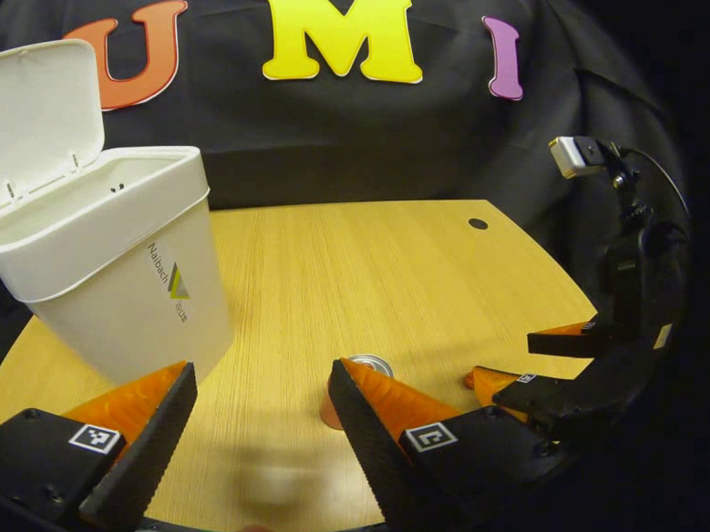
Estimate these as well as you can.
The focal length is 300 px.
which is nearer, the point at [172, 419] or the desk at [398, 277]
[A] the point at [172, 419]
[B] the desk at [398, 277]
A
